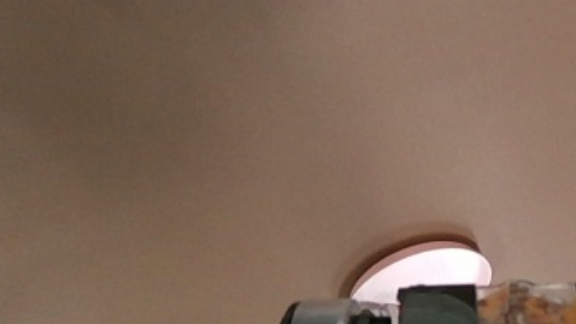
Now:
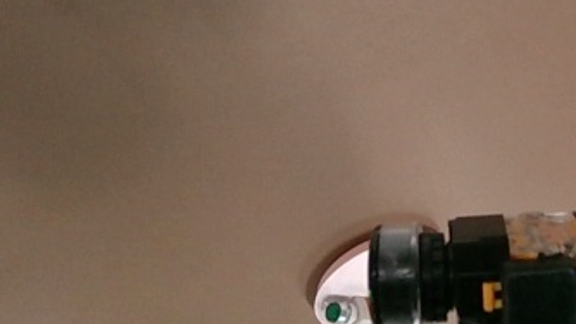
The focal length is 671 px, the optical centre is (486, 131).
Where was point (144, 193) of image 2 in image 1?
[183, 194]
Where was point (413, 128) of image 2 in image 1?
[456, 138]
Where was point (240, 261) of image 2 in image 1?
[275, 264]
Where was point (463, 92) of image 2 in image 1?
[509, 103]
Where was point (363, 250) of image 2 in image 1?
[397, 259]
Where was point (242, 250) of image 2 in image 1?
[278, 254]
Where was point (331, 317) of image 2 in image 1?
out of view
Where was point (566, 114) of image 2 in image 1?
out of view
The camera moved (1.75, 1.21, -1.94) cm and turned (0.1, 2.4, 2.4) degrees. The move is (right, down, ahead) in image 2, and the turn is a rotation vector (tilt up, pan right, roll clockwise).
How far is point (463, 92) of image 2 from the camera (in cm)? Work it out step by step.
In image 1: (509, 103)
Lens distortion: small
Without the rotation = (509, 103) rotated by (-0.1, -2.4, -2.4) degrees = (480, 104)
Shift in x = 480 − 463 = 17 px
Pixels from centre = 480 − 486 = -6 px
Depth = (focal length × move right − pixels from centre × move ahead) / shift = (671 × 1.75 − (-6) × (-1.94)) / 17 = (1174.25 − 11.64) / 17 = 1162.61 / 17 = 68.4 cm
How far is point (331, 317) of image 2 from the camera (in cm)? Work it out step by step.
In image 1: out of view, so can't triangulate
Depth ≈ 80.3 cm
